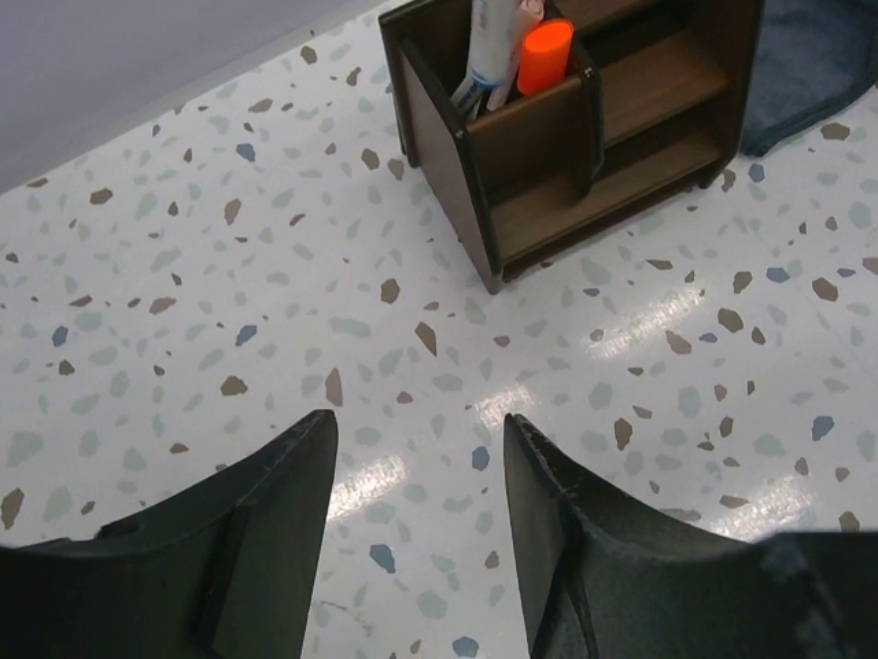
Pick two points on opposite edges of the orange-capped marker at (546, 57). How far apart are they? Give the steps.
True size ≈ 2.7 cm
Endpoints: (518, 55), (569, 59)
Size in pixels = √((569 − 518)² + (59 − 55)²) = 51 px
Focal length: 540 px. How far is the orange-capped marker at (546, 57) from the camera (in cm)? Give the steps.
Depth = focal length × true size / size in pixels = 540 × 2.7 / 51 = 28.6 cm
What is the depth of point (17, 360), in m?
0.398
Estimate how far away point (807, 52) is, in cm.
41.0
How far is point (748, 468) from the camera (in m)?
0.344
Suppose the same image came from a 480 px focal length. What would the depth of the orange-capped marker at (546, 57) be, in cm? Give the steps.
Depth = focal length × true size / size in pixels = 480 × 2.7 / 51 = 25.4 cm
